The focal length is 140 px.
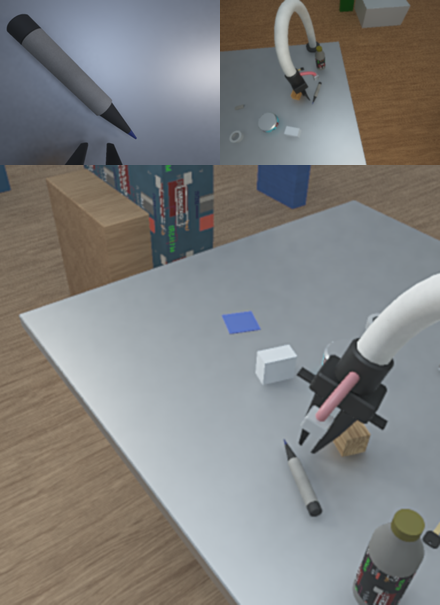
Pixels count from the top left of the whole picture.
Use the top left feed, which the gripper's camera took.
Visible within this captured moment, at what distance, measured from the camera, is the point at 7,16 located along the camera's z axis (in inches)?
4.05

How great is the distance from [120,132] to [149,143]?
0.035 m

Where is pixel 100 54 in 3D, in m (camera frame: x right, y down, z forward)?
(-0.008, -0.024, 0.123)

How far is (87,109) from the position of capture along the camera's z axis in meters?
0.124

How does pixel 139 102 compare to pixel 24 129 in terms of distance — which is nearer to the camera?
pixel 24 129

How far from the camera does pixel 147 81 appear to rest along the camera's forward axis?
13.7 centimetres

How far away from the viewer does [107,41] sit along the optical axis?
0.124 m

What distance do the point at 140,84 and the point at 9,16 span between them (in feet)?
0.392

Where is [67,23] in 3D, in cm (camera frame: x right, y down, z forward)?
(-3.4, -4.8, 11.4)

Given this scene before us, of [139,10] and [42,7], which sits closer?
[42,7]

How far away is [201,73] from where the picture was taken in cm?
15.3

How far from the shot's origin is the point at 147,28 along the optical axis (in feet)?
0.436

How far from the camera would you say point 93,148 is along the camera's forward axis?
0.418 feet

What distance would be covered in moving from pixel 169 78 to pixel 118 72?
55 mm

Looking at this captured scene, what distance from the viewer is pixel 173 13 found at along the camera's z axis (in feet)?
0.456

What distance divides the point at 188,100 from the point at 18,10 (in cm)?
17.5

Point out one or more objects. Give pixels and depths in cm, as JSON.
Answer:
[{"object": "marker", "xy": [65, 69], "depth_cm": 9.9}]
